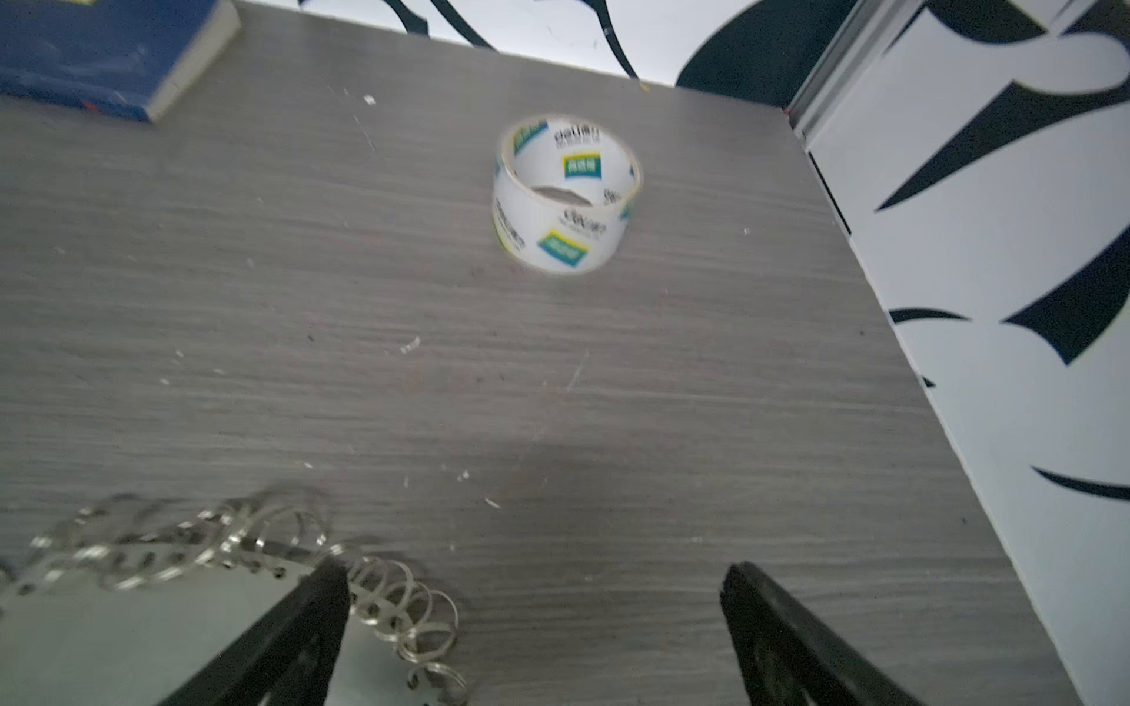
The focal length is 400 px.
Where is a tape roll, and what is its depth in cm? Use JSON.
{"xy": [567, 172], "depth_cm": 28.1}
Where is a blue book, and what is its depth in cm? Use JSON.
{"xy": [112, 57], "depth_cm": 26.1}
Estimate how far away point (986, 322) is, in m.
0.287
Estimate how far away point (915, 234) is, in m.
0.338
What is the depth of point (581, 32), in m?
0.397
